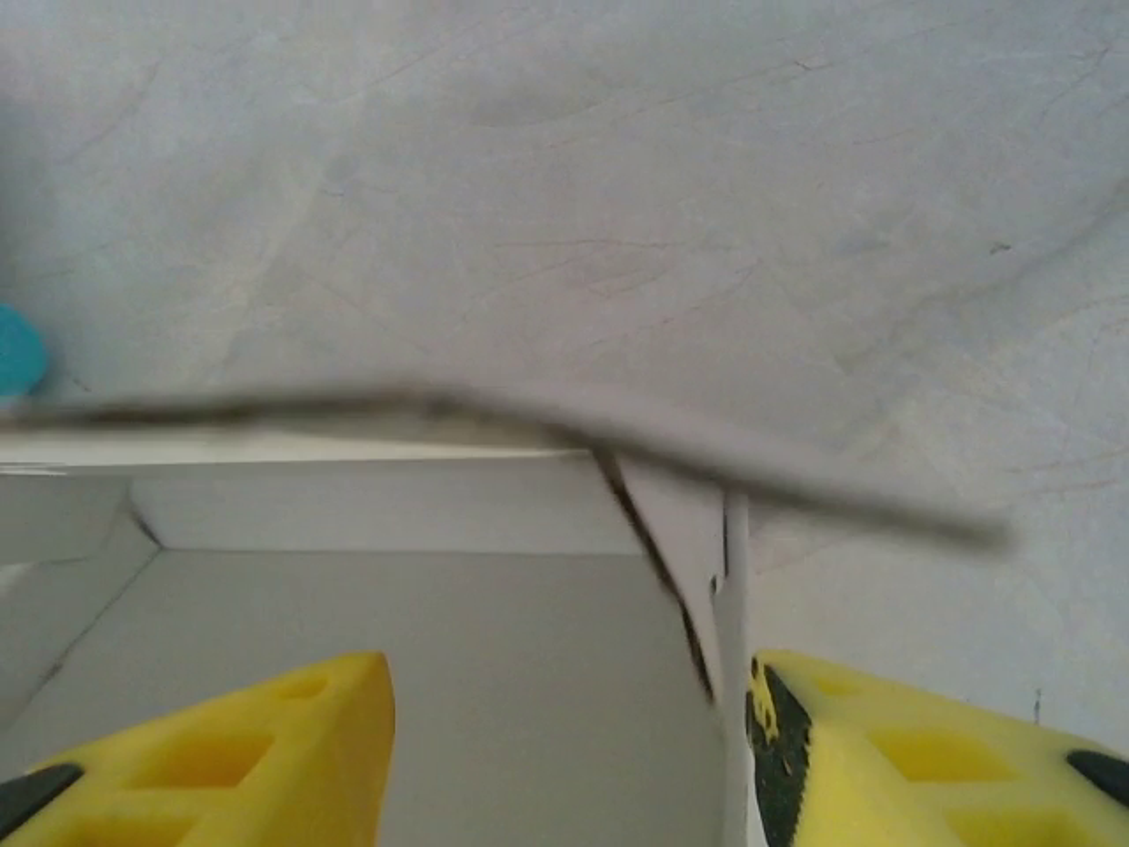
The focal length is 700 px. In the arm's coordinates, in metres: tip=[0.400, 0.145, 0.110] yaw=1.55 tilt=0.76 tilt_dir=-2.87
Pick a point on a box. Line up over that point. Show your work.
Box: pixel (535, 546)
Spot straight below the gripper: (661, 650)
Gap right in the image ≈ -0.037 m
Gap up in the image ≈ 0.028 m
Image right, in the arm's axes = (cos(yaw), sin(yaw)) = (cos(1.55), sin(1.55)) = (0.021, 1.000)
Image up, in the arm's axes = (-sin(yaw), cos(yaw)) = (-1.000, 0.021)
Move = gap right × image right + gap up × image up = -0.037 × (0.021, 1.000) + 0.028 × (-1.000, 0.021) = (-0.029, -0.036) m
Goal = tip + move = (0.400, 0.145) + (-0.029, -0.036) = (0.371, 0.109) m
Length of the move = √((-0.029)² + (-0.036)²) = 0.046 m
Already lined up (within 0.02 m)? 0.046 ≥ 0.02, so no
